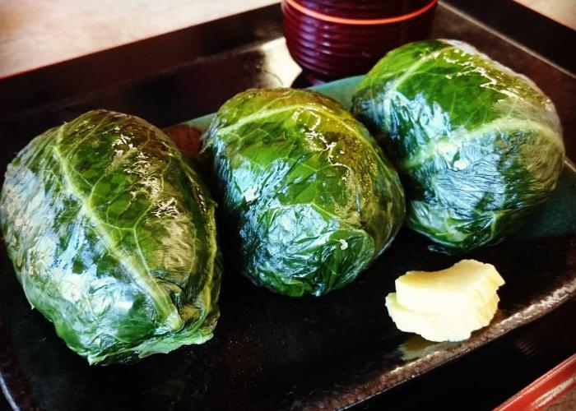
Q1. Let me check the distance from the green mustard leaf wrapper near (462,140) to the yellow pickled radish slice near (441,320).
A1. ~6.1 cm.

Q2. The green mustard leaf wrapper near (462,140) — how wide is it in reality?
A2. ~7.5 cm.

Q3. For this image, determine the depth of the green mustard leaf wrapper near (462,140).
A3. ~28.3 cm.

